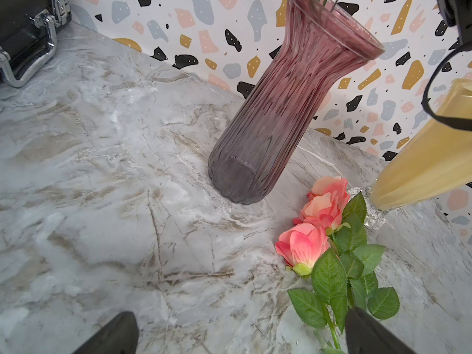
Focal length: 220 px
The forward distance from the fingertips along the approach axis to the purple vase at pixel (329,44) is 13.9 centimetres.
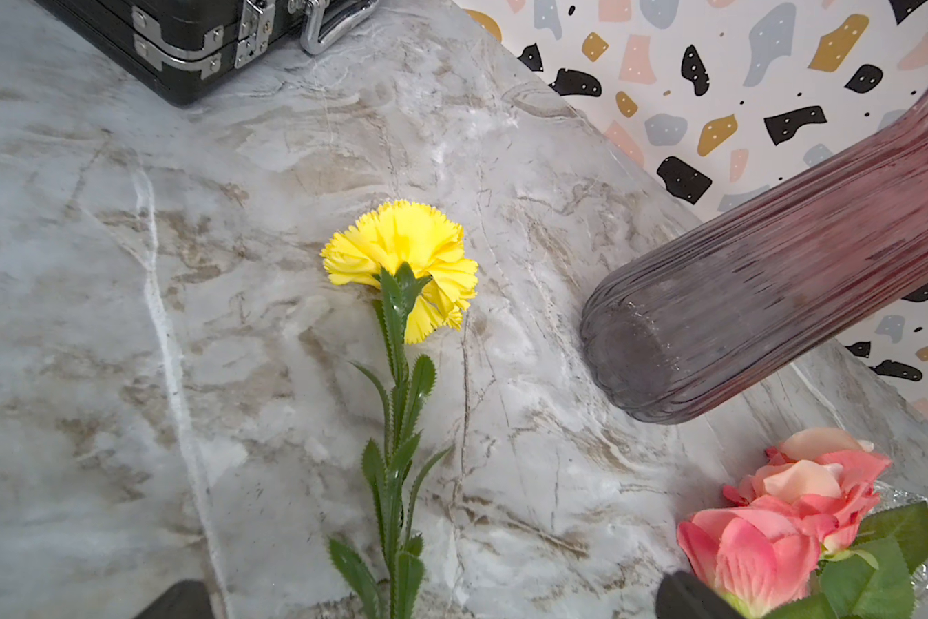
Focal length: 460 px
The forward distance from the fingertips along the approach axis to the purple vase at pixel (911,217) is 13.0 centimetres.
